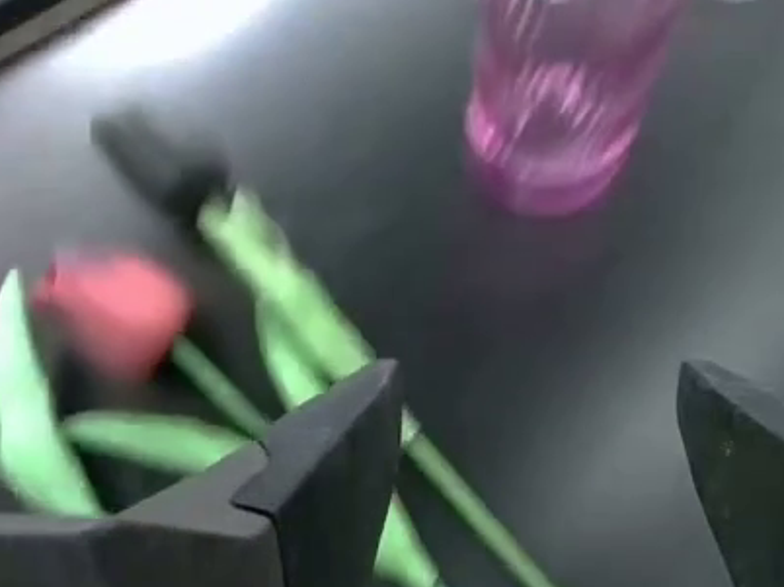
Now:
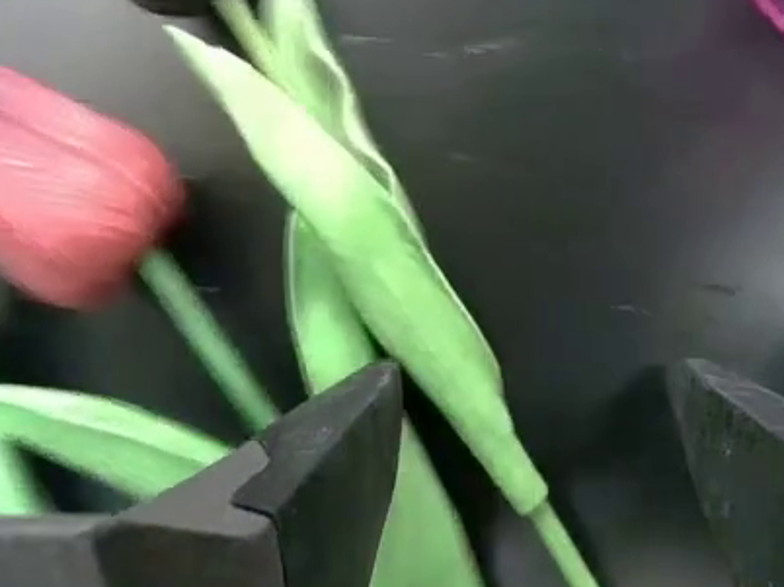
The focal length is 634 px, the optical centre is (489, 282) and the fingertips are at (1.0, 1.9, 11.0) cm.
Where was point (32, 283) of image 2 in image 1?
[113, 358]
